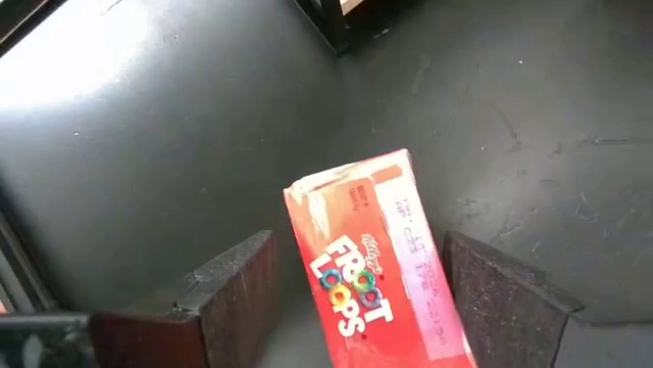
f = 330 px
Input: What left/right and up/down correction puts the red cereal box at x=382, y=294 dead ahead of the jaws, in inches?
Output: 0.2 inches right and 0.4 inches down
